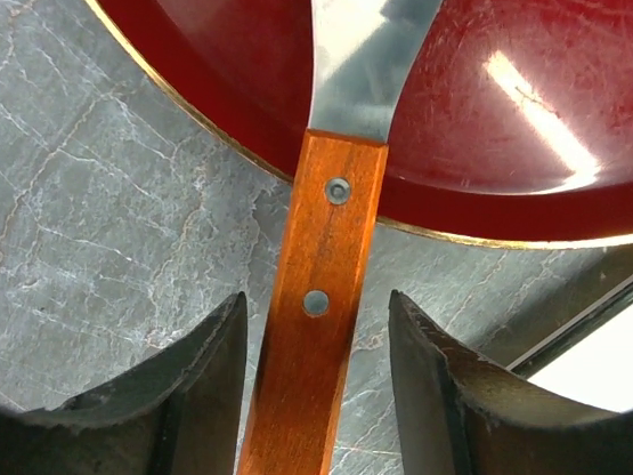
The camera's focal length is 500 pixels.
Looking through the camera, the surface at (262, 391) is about 13 centimeters away.
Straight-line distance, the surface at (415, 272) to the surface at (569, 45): 9 centimeters.
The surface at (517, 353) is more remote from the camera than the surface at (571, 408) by 12 centimeters.
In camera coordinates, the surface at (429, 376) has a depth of 9 centimeters.
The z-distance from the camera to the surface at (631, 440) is 4 centimeters.
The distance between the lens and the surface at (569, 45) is 15 centimeters.
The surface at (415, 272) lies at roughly 18 centimeters from the camera.
